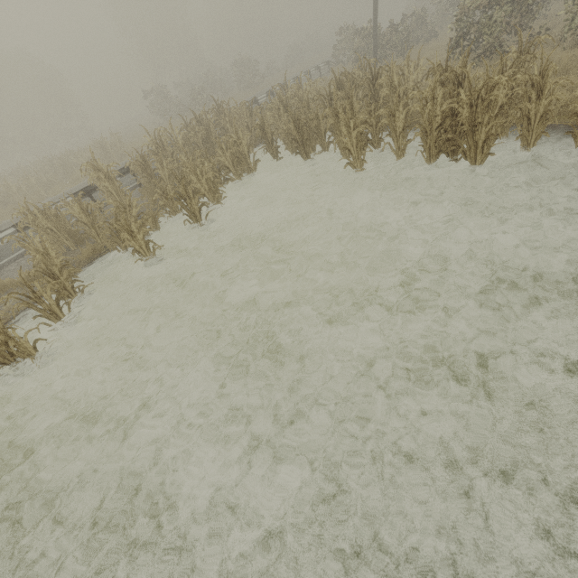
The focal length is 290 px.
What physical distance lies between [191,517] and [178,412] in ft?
4.53

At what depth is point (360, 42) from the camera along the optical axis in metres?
18.5

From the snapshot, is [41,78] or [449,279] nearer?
[449,279]

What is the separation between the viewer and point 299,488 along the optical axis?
3062 mm

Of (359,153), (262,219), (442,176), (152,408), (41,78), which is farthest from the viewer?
(41,78)

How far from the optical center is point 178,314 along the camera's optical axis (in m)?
6.02

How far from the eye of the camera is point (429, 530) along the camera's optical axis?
2.54 metres

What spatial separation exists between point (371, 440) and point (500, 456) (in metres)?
1.20

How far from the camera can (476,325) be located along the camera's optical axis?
152 inches

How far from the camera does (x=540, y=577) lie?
2182mm

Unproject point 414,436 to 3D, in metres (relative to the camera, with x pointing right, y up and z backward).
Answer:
(1.36, -1.59, -3.12)

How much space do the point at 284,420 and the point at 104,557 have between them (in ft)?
7.67

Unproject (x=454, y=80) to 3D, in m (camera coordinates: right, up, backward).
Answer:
(3.57, 4.48, -6.22)

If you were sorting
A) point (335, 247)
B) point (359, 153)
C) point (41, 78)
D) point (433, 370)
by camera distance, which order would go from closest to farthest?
point (433, 370) → point (335, 247) → point (359, 153) → point (41, 78)

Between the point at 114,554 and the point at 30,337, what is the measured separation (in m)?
5.75

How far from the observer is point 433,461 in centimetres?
291

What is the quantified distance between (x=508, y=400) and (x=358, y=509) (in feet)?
6.43

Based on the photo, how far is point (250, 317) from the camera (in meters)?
5.32

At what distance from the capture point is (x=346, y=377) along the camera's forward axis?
3877 mm

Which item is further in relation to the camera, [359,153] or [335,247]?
[359,153]

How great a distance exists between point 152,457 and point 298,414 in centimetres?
202

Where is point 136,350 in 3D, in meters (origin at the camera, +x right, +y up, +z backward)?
(-2.91, -1.18, -5.52)

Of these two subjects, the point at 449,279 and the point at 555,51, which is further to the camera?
the point at 555,51
